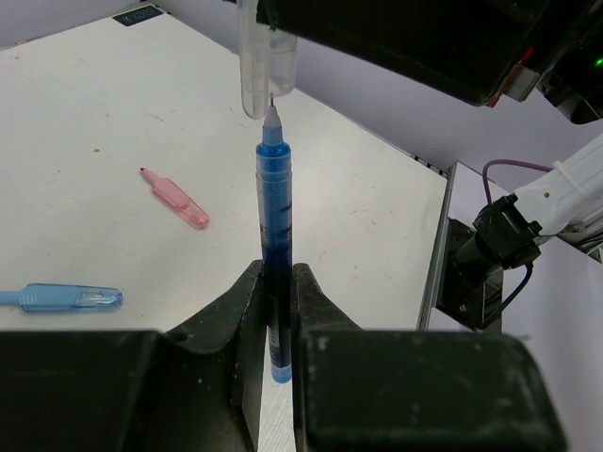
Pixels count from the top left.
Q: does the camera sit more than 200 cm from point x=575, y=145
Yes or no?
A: No.
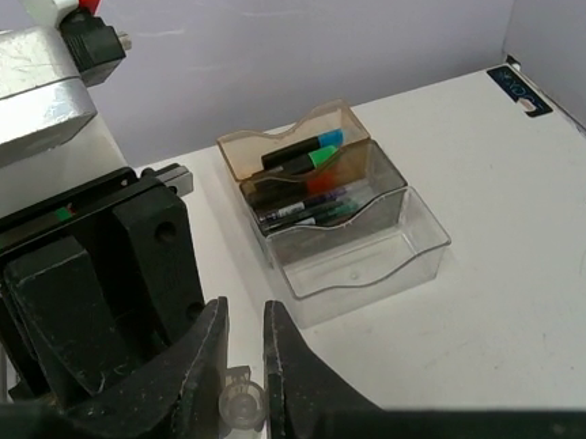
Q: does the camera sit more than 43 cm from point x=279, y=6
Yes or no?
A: Yes.
